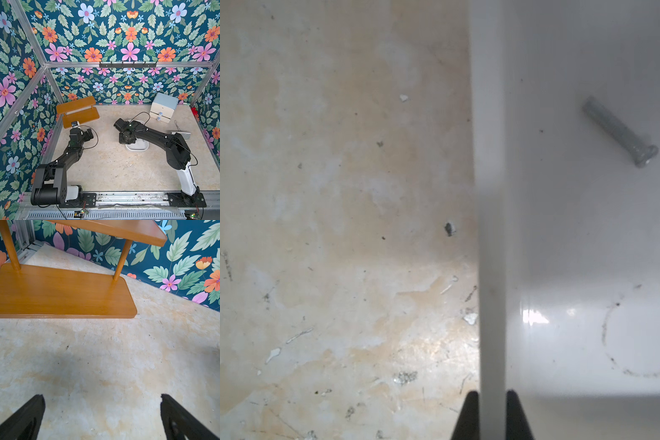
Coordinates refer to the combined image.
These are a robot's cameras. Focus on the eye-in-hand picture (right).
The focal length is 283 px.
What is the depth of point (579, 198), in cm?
12.5
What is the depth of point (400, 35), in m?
0.129
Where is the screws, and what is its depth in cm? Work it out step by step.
Location: (621, 134)
Edge pixels: (582, 106), (650, 159)
Size in pixels = √((650 - 582)² + (159 - 106)²) = 86 px
Actual size ≈ 3.6 cm
Distance = focal length × actual size / size in pixels = 283 × 3.6 / 86 = 11.8 cm
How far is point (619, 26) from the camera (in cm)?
11.2
